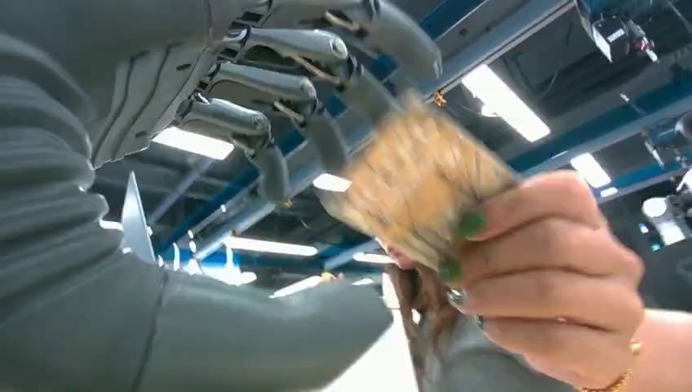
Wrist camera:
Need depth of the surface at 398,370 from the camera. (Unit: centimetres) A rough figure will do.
42cm

